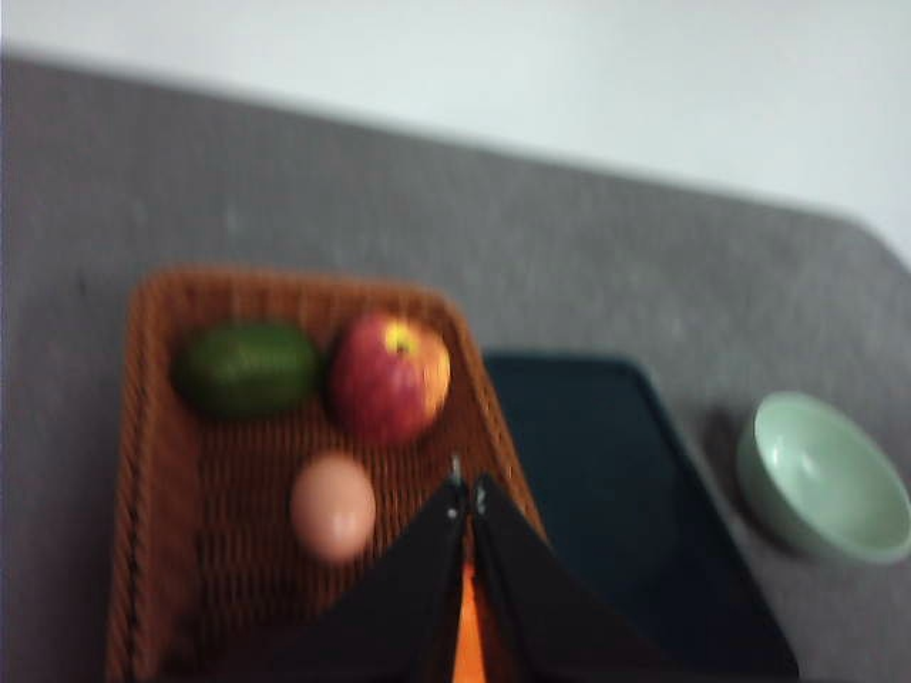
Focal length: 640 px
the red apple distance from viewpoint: 0.357 m
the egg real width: 0.042 m
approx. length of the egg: 0.062 m
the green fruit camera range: 0.344 m
